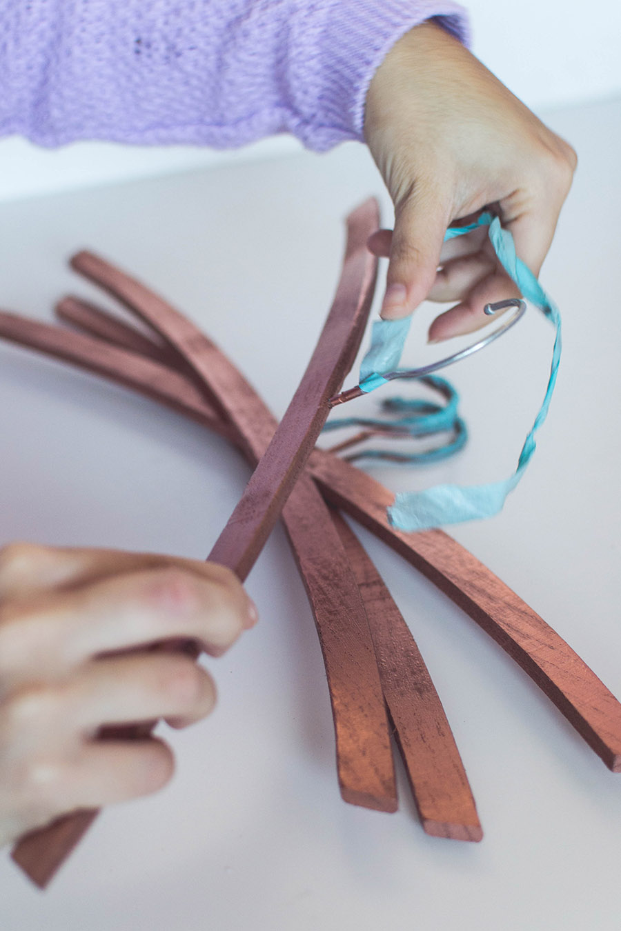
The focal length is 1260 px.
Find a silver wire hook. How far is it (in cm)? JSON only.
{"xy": [449, 358], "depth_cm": 46.7}
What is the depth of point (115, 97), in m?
0.579
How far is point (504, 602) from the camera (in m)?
0.463
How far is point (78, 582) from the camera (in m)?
0.346
